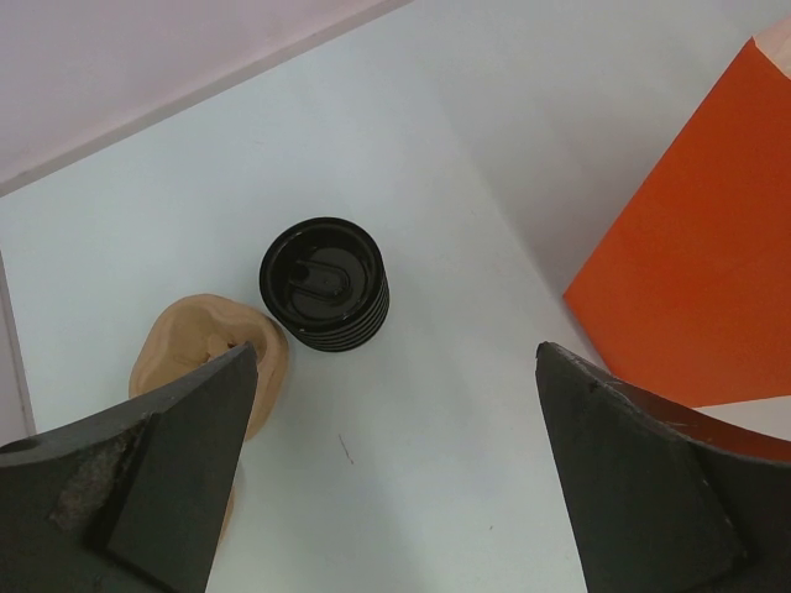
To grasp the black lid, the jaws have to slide left.
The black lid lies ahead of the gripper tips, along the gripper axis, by 6.3 inches.
